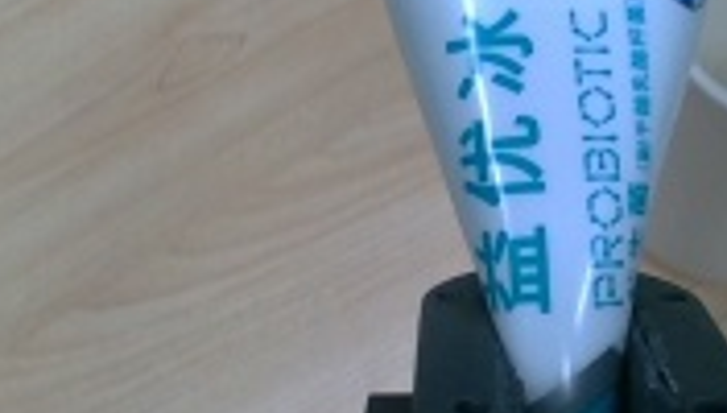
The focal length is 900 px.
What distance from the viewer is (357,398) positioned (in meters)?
0.25

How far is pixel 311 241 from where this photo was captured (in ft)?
0.88

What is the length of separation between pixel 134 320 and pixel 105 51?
9.1 cm

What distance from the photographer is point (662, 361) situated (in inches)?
3.19

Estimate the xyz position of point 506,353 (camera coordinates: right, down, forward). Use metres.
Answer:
(0.014, 0.015, 0.088)

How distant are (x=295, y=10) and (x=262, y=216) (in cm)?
7.2

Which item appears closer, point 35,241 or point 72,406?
point 72,406

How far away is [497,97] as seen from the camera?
83 mm

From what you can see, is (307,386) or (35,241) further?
(35,241)

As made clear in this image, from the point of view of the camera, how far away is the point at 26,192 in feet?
0.94

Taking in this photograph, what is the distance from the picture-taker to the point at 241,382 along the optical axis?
255 millimetres

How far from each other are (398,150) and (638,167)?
196mm

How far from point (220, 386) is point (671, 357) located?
19.0cm

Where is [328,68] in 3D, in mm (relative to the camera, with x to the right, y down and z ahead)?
(-10, -43, 291)

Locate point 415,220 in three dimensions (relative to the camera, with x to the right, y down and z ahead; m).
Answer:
(0.016, 0.005, 0.267)

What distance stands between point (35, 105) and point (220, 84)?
0.06 m

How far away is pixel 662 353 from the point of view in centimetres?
8.2

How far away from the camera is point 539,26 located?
0.265 feet

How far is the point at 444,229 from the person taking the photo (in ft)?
0.87
